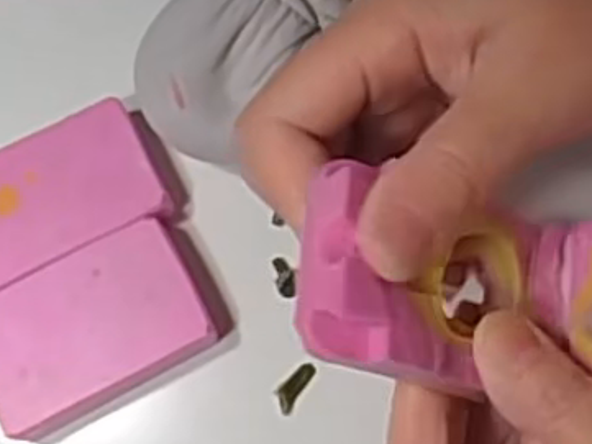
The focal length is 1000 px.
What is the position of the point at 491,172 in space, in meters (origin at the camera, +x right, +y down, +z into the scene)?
(0.043, -0.011, 0.219)

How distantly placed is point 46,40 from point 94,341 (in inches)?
4.58

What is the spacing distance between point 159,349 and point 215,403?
0.03m

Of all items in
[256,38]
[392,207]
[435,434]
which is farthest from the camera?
[256,38]

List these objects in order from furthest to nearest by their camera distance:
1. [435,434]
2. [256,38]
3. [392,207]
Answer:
[256,38], [435,434], [392,207]

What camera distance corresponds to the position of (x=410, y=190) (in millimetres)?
216

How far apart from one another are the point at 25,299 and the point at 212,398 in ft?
0.22

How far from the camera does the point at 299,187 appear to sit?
232 mm

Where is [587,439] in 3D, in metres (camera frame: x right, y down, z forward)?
(0.065, 0.049, 0.221)

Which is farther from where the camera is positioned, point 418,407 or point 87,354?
point 87,354

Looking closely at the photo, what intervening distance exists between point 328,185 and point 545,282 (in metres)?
0.07

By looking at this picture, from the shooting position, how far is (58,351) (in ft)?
1.03

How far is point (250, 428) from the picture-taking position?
1.062 ft

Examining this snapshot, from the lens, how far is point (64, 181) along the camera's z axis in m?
0.33

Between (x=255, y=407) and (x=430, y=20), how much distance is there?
0.15 metres

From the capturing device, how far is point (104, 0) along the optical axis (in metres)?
0.37

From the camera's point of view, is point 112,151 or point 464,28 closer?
point 464,28

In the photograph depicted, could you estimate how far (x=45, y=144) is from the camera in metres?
0.33

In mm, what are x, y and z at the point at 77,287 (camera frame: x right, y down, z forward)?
(-68, 21, 318)

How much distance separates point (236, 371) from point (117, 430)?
0.140ft

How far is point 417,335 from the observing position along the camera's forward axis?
22.2 cm

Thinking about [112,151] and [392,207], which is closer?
[392,207]

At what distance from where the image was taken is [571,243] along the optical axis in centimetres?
25.2
